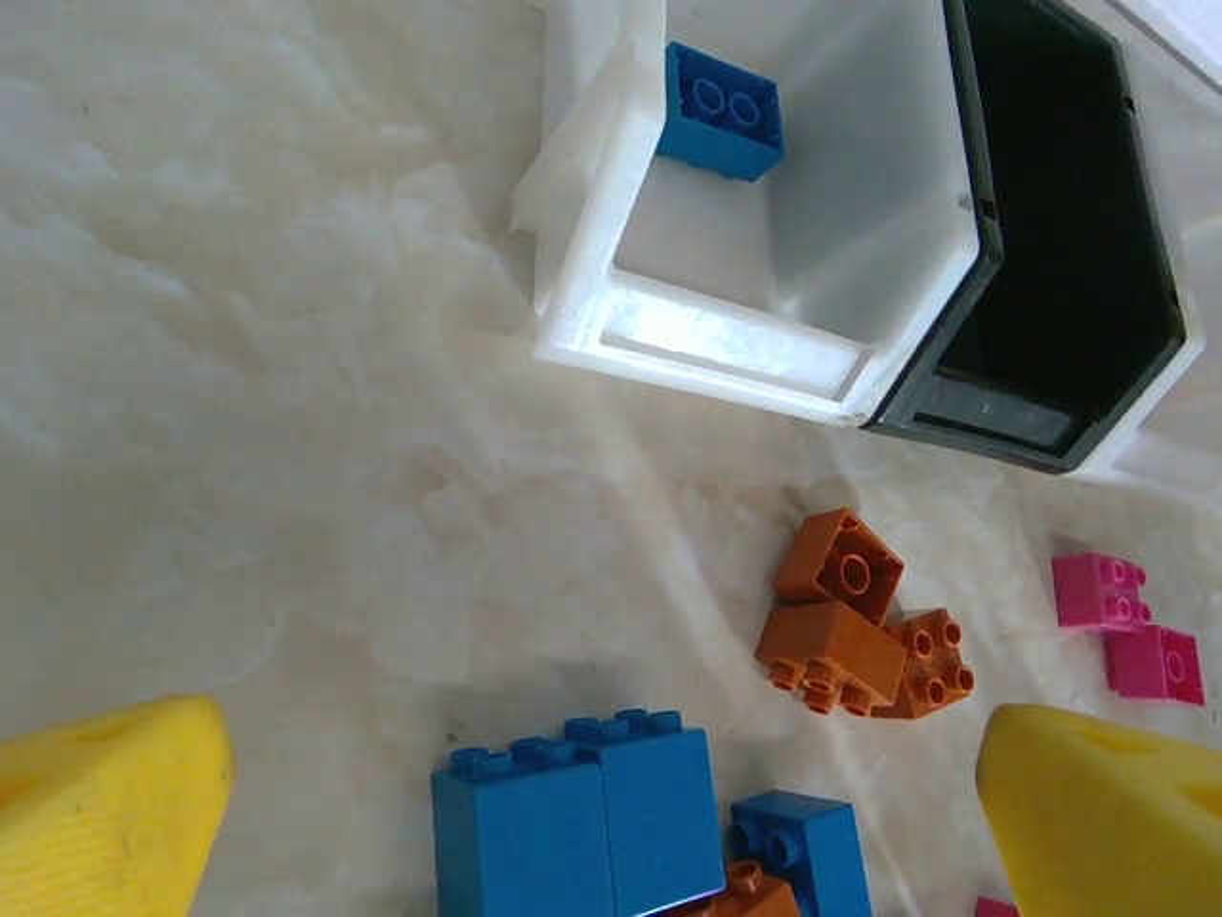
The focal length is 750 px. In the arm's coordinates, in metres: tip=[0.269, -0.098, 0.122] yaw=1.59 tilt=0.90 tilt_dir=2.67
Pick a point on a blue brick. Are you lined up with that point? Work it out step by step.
Blue brick: at (520, 816)
Where the gripper would land if lowered straight down: (375, 721)
Gap right in the image ≈ 0.026 m
Gap up in the image ≈ -0.019 m
Image right, in the arm's axes = (cos(yaw), sin(yaw)) = (cos(1.59), sin(1.59)) = (-0.019, 1.000)
Image up, in the arm's axes = (-sin(yaw), cos(yaw)) = (-1.000, -0.019)
Move = gap right × image right + gap up × image up = 0.026 × (-0.019, 1.000) + (-0.019) × (-1.000, -0.019) = (0.019, 0.026) m
Target = tip + move = (0.269, -0.098) + (0.019, 0.026) = (0.288, -0.072) m
Length of the move = √(0.019² + 0.026²) = 0.032 m
Lined up (within 0.02 m)? 0.032 ≥ 0.02, so no
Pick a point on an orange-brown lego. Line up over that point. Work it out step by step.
Orange-brown lego: at (837, 558)
Where the gripper would land if lowered straight down: (375, 721)
Gap right in the image ≈ 0.139 m
Gap up in the image ≈ 0.050 m
Image right, in the arm's axes = (cos(yaw), sin(yaw)) = (cos(1.59), sin(1.59)) = (-0.019, 1.000)
Image up, in the arm's axes = (-sin(yaw), cos(yaw)) = (-1.000, -0.019)
Move = gap right × image right + gap up × image up = 0.139 × (-0.019, 1.000) + 0.050 × (-1.000, -0.019) = (-0.053, 0.138) m
Target = tip + move = (0.269, -0.098) + (-0.053, 0.138) = (0.216, 0.040) m
Length of the move = √((-0.053)² + 0.138²) = 0.148 m
Lined up already (within 0.02 m)? 0.148 ≥ 0.02, so no
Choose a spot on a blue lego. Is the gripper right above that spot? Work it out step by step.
Blue lego: at (722, 128)
Where the gripper would land if lowered straight down: (375, 721)
Gap right in the image ≈ 0.098 m
Gap up in the image ≈ 0.203 m
Image right, in the arm's axes = (cos(yaw), sin(yaw)) = (cos(1.59), sin(1.59)) = (-0.019, 1.000)
Image up, in the arm's axes = (-sin(yaw), cos(yaw)) = (-1.000, -0.019)
Move = gap right × image right + gap up × image up = 0.098 × (-0.019, 1.000) + 0.203 × (-1.000, -0.019) = (-0.205, 0.094) m
Target = tip + move = (0.269, -0.098) + (-0.205, 0.094) = (0.064, -0.004) m
Length of the move = √((-0.205)² + 0.094²) = 0.226 m
Lined up (within 0.02 m)? 0.226 ≥ 0.02, so no
